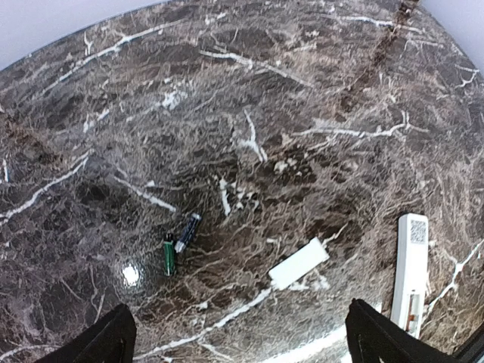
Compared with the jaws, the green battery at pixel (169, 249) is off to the left.
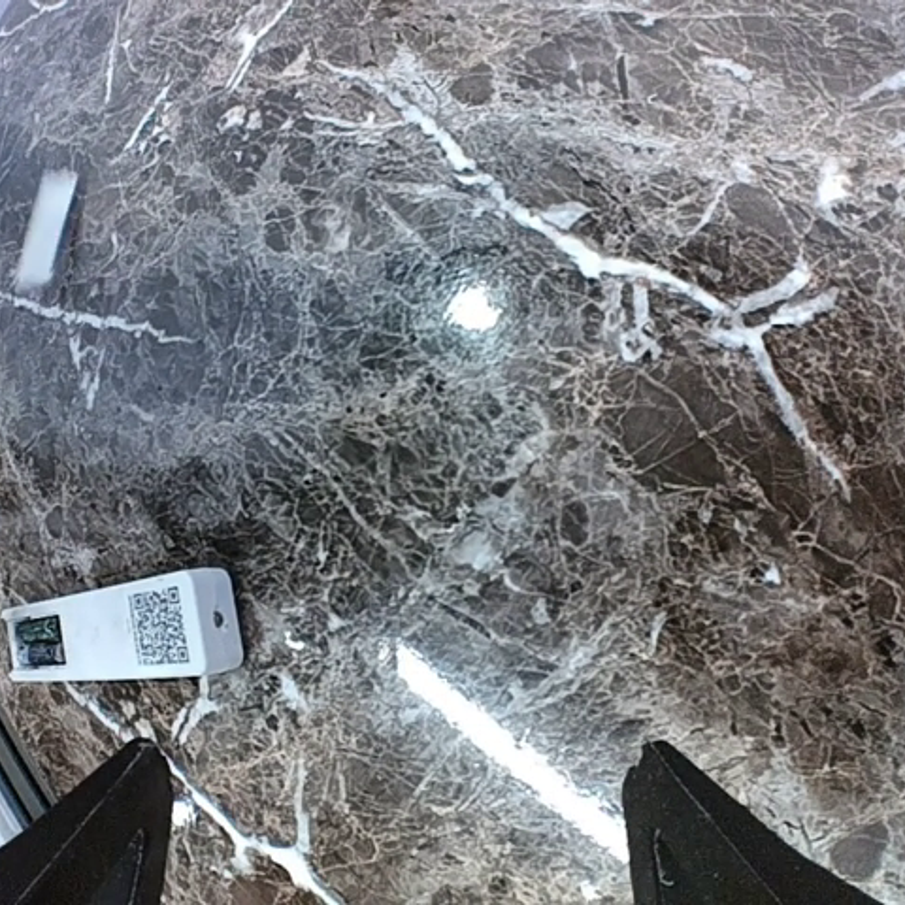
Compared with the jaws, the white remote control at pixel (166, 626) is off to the left.
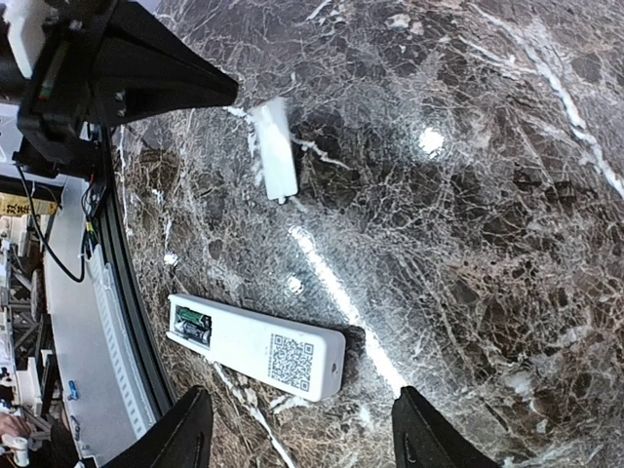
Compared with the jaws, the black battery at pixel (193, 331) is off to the left.
